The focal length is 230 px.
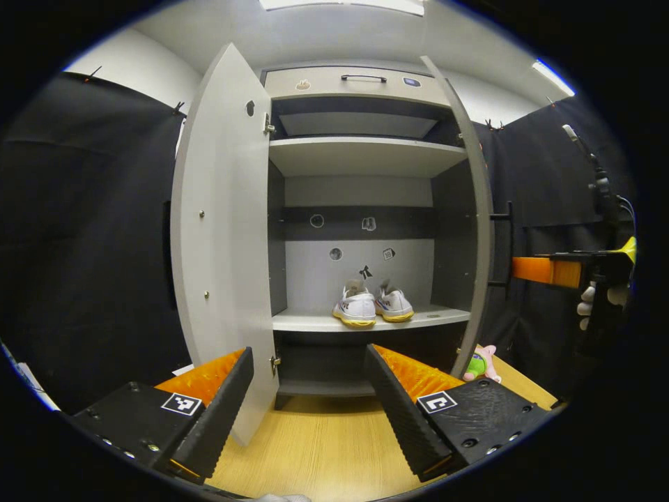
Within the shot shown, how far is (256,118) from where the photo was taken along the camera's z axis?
326mm

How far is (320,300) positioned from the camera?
691 mm

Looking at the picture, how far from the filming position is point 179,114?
702 mm

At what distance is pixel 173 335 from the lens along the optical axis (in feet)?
2.384

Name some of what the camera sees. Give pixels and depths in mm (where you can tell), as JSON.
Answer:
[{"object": "dark handle", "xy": [362, 78]}, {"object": "light wooden floor", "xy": [323, 447]}, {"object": "tall grey shoe cabinet", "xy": [358, 150], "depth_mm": 466}]

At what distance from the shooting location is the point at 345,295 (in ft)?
1.553

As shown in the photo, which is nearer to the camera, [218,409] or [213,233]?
[218,409]

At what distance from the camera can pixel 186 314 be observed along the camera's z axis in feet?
0.553

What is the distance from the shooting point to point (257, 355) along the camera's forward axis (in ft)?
1.067

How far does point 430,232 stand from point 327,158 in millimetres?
420

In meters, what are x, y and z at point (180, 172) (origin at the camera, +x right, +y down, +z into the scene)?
(-0.143, -0.086, 0.161)

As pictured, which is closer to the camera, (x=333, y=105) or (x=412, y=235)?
(x=333, y=105)

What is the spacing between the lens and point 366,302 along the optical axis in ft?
1.308

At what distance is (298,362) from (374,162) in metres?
0.654

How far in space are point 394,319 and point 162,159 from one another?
3.605 feet

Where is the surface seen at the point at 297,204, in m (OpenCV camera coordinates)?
(-0.112, -0.164, 0.673)

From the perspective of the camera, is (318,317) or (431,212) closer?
(318,317)

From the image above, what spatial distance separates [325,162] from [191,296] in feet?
1.634
